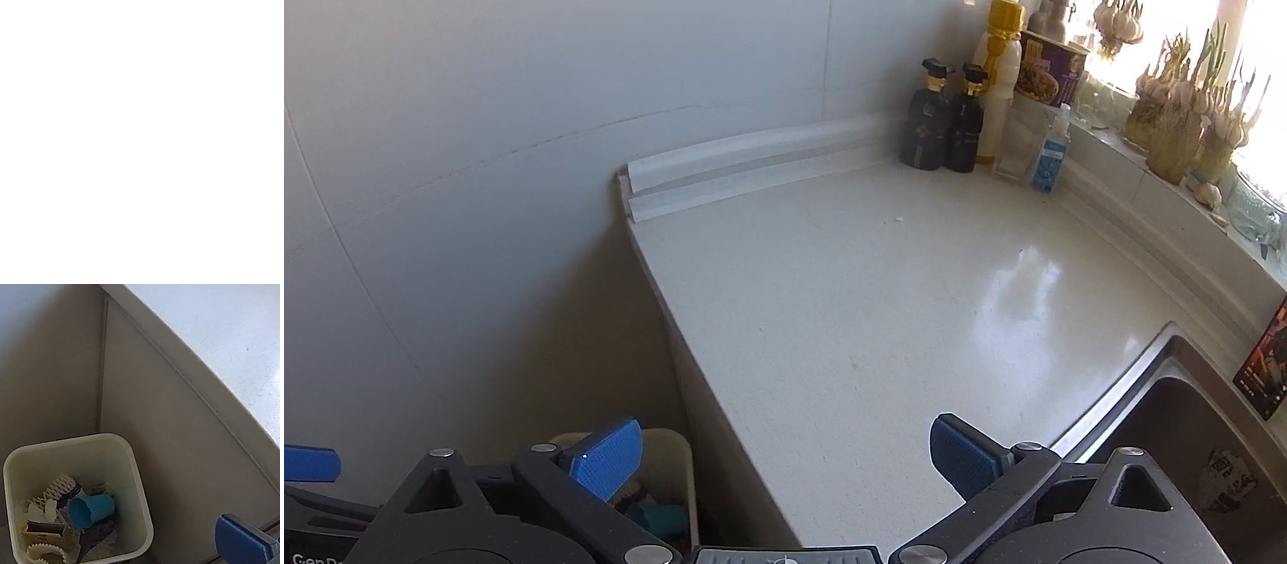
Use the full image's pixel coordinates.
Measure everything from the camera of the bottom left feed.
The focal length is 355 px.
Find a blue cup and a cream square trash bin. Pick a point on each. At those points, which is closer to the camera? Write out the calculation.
Blue cup: at (91, 511), depth ~ 58.4 cm
Cream square trash bin: at (138, 492), depth ~ 51.9 cm
Compare the depths: 51.9 < 58.4
Closer: cream square trash bin
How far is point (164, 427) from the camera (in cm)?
47.6
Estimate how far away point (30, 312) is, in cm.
41.2
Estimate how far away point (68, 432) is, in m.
0.699
